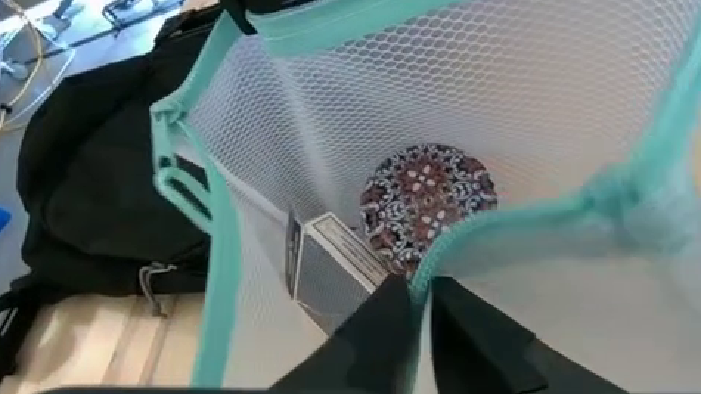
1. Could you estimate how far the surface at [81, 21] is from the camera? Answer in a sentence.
The depth is 3245 mm.
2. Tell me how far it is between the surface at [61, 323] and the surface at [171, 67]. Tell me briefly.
Roughly 318 mm in a straight line.
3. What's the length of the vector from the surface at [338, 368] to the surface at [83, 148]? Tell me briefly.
About 559 mm apart.
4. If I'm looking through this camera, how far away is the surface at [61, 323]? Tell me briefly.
Roughly 526 mm.
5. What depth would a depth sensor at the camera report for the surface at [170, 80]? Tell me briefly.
Around 581 mm.
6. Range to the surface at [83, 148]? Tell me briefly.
Close to 536 mm.
